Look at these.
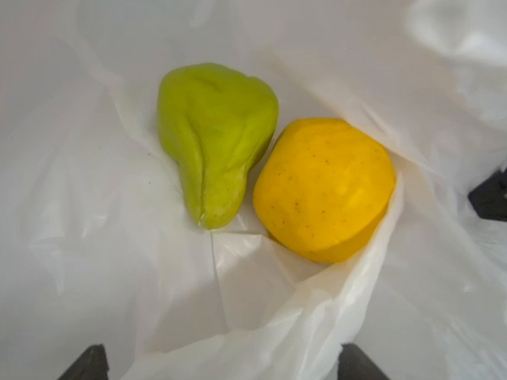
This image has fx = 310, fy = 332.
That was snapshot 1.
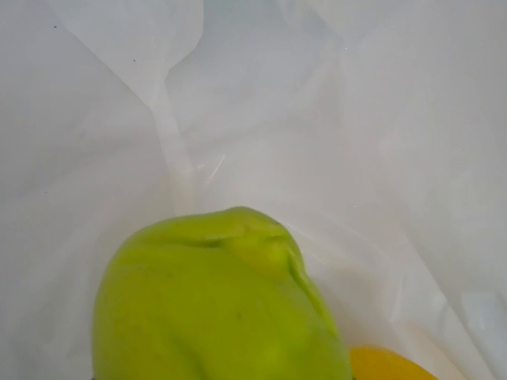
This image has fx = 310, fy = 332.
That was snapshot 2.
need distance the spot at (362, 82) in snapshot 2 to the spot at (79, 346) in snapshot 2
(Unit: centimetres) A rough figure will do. 23
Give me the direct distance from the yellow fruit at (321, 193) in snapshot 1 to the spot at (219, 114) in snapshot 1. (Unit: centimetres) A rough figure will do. 6
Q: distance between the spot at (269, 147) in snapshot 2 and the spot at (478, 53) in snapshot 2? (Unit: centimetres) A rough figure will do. 21
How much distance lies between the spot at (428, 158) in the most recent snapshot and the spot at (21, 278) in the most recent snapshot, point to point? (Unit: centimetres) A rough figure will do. 26
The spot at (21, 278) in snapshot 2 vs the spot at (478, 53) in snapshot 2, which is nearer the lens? spot at (21, 278) in snapshot 2
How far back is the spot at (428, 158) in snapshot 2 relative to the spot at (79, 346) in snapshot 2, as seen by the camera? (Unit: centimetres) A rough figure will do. 10
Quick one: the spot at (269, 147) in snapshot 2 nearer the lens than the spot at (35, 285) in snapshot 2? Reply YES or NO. NO
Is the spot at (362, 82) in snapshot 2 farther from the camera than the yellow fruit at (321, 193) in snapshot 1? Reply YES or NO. YES
